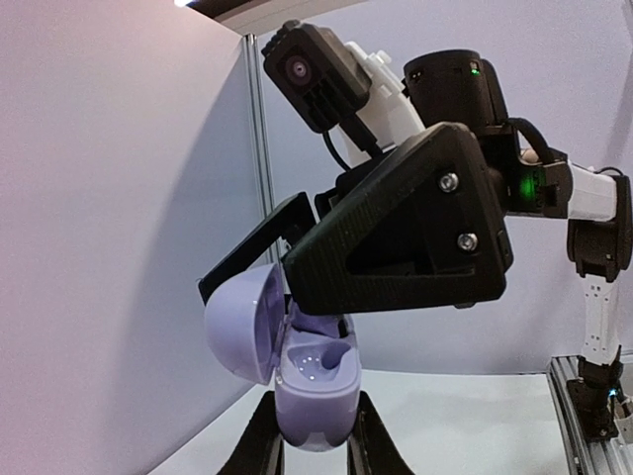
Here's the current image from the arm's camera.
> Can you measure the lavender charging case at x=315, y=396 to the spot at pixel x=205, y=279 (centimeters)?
8.5 centimeters
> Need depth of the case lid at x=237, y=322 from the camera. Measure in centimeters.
7.8 centimeters or so.
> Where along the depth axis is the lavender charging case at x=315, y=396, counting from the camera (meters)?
I'd say 0.067 meters.
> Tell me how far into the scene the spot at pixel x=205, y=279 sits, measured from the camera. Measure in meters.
About 0.136 meters.
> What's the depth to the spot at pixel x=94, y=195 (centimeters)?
About 45.5 centimeters from the camera.
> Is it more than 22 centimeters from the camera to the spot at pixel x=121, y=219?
yes
